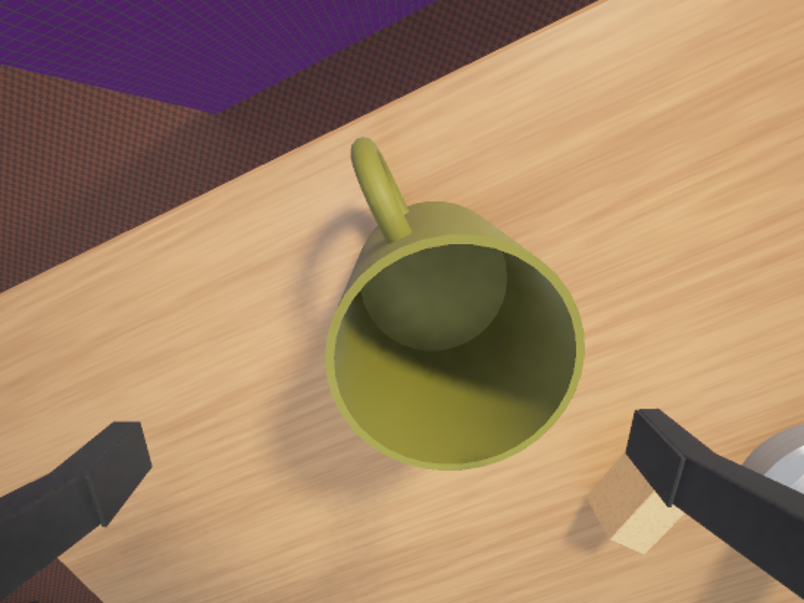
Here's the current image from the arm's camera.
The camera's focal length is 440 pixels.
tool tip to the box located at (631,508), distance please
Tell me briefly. About 0.245 metres straight-line.
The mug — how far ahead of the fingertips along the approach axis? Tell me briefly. 0.161 metres along the approach axis.
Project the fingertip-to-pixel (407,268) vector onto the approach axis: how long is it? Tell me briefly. 0.161 metres from the fingertips.
